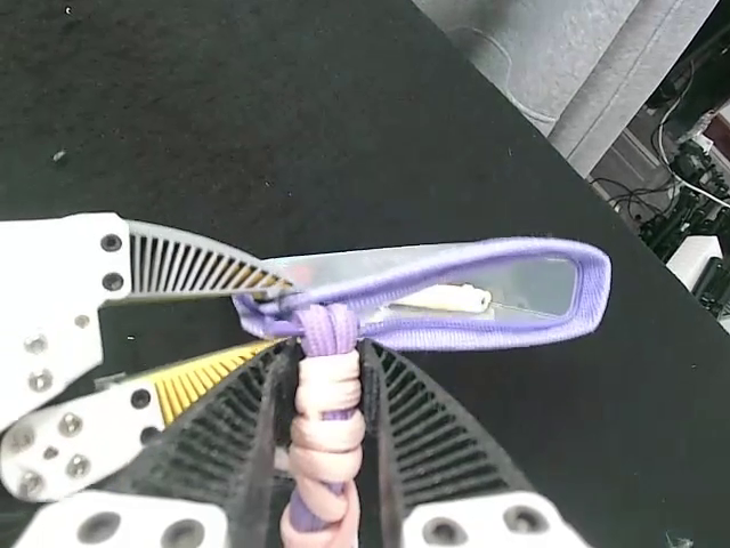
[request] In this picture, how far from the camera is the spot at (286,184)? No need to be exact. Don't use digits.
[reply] thirty-eight centimetres
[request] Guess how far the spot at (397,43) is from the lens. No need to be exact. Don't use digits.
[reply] forty-four centimetres
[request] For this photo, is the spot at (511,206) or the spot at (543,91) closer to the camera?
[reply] the spot at (511,206)
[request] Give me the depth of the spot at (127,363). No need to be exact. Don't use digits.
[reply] thirty-two centimetres
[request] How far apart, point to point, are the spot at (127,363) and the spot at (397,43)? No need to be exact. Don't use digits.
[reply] thirty-three centimetres
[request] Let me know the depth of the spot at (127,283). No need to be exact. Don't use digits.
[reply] eighteen centimetres
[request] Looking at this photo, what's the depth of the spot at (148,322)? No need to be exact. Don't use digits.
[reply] thirty-three centimetres
